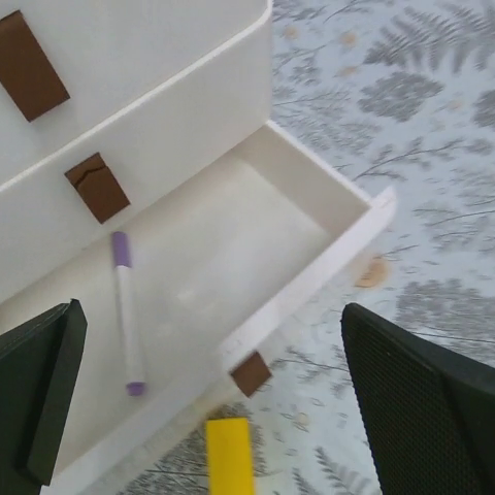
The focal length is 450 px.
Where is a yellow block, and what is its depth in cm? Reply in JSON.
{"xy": [228, 432], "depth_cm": 26.3}
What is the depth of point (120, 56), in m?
0.190
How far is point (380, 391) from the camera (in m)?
0.113
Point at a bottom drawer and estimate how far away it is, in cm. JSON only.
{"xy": [252, 234], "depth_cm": 34.7}
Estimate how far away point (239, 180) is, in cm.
36.0
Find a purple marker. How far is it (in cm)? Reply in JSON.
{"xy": [139, 386], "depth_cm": 30.0}
